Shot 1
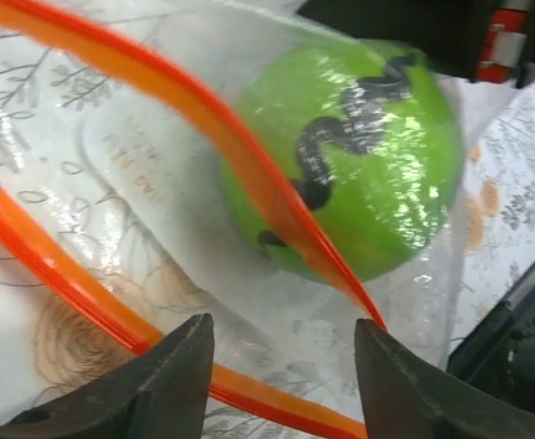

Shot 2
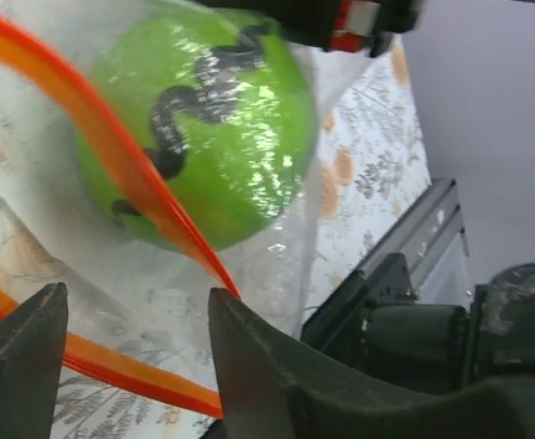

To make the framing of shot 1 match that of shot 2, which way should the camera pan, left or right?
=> right
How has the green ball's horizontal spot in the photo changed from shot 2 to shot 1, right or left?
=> right
